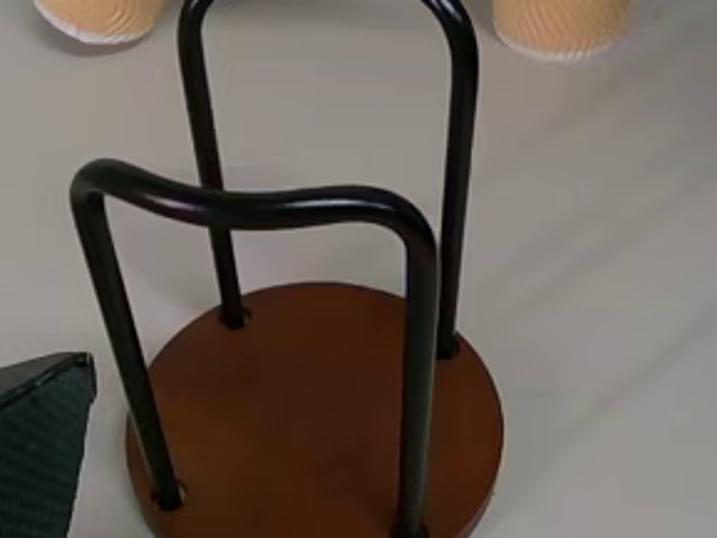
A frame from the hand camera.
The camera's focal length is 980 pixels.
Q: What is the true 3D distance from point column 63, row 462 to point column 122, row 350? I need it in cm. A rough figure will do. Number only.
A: 11
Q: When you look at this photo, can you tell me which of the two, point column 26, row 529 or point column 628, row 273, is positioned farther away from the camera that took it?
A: point column 628, row 273
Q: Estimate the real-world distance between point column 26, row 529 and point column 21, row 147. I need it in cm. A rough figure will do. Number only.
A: 31
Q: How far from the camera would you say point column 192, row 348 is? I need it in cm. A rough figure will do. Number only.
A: 28
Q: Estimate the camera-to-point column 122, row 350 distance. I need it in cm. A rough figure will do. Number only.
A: 20
